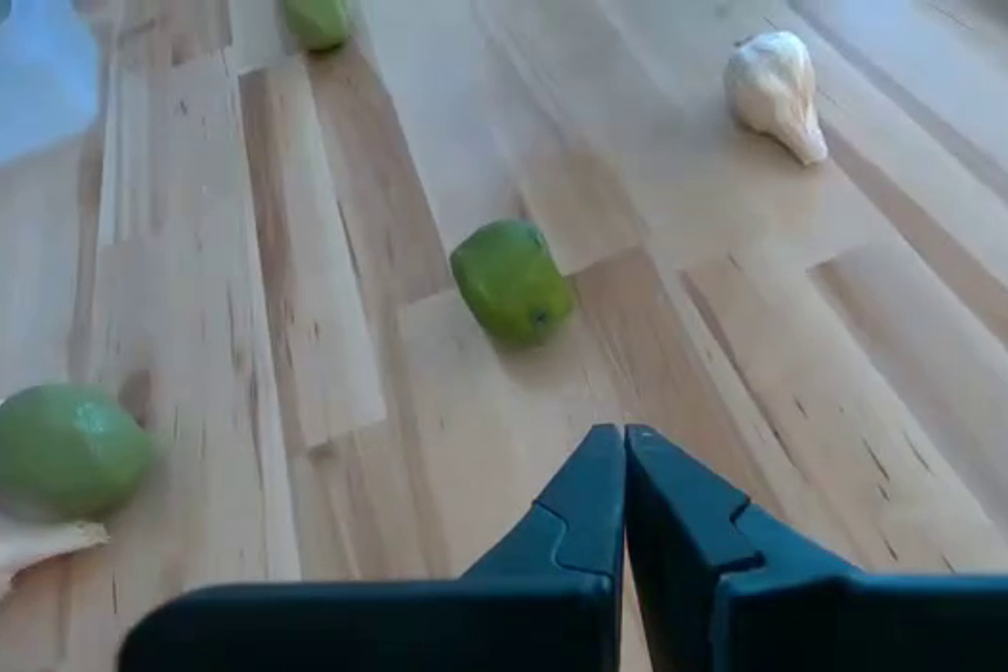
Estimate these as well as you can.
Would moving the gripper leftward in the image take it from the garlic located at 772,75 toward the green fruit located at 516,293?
Yes.

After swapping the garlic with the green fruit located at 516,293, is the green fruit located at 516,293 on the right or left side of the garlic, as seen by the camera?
Right.

